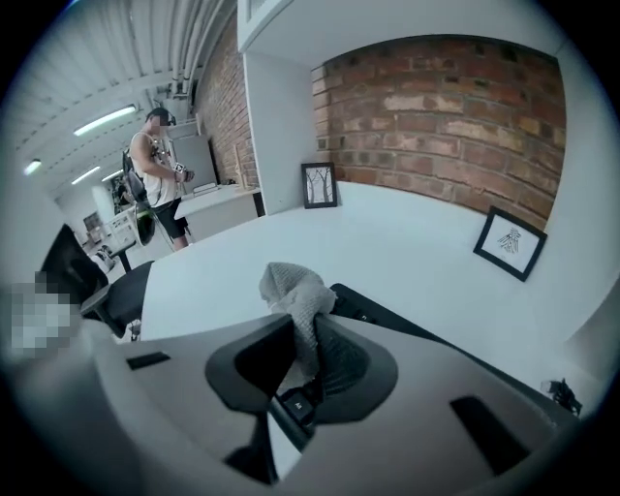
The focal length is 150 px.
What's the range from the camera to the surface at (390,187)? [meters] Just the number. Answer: 0.425
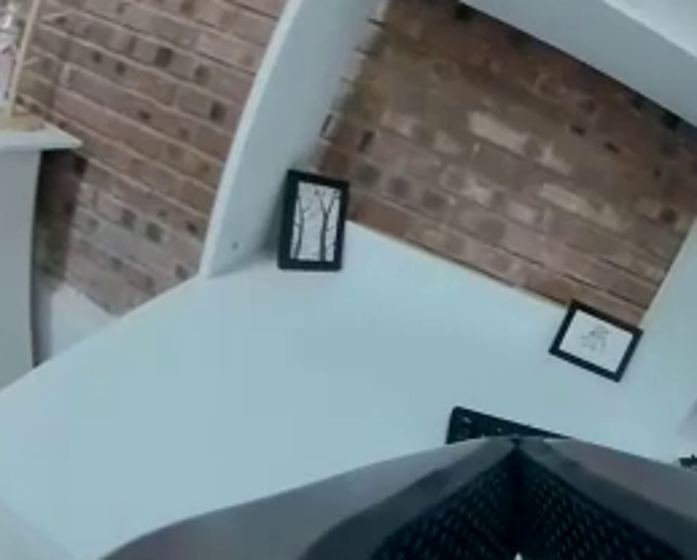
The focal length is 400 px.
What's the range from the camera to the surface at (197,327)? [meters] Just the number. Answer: 0.471
